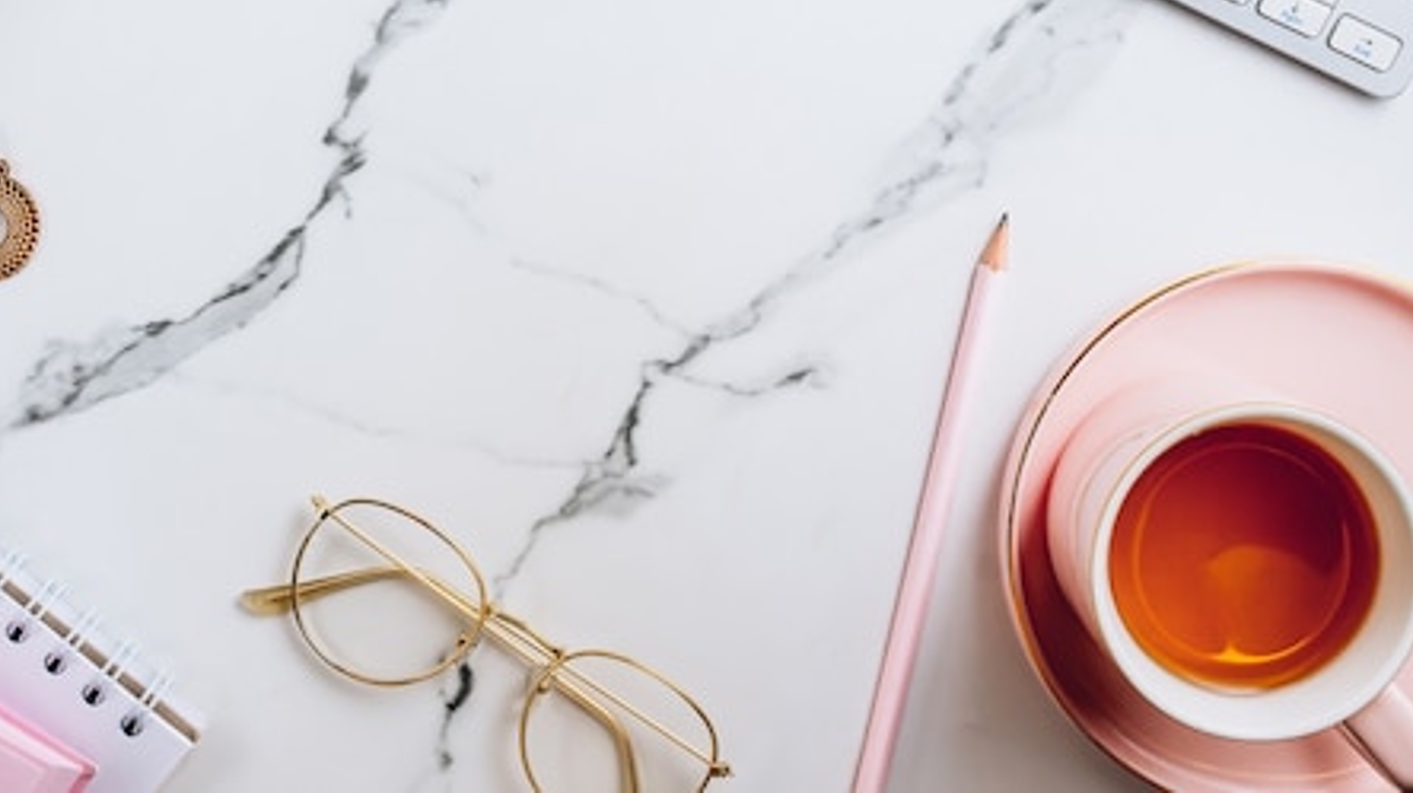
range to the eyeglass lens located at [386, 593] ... 31 in
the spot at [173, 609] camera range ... 31 in
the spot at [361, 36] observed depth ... 31 in
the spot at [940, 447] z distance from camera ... 30 in
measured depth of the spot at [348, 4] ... 31 in
